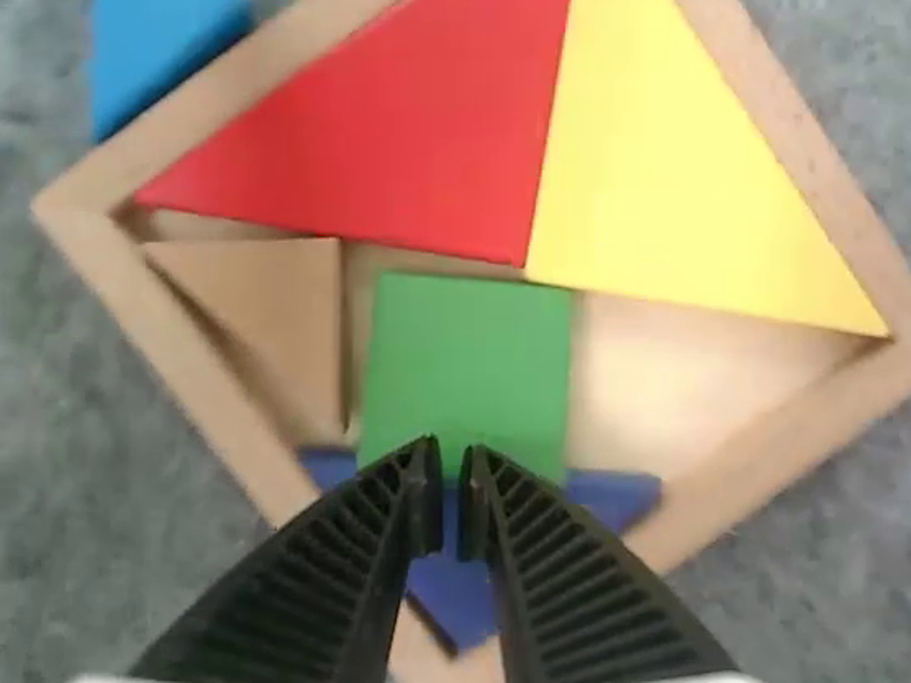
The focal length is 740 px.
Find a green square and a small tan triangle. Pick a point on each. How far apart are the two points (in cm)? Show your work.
Green square: at (471, 354), depth ≈ 13.2 cm
Small tan triangle: at (269, 294), depth ≈ 13.1 cm
Difference in the image plane ≈ 3.7 cm
Depth difference = 13.2 − 13.1 = 0.1 cm
Straight-line distance = √(difference in the image plane² + depth difference²) = √(3.7² + 0.1²) = 3.7 cm
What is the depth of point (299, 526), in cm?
10.1
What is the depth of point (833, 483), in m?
0.15
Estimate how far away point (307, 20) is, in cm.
12.5
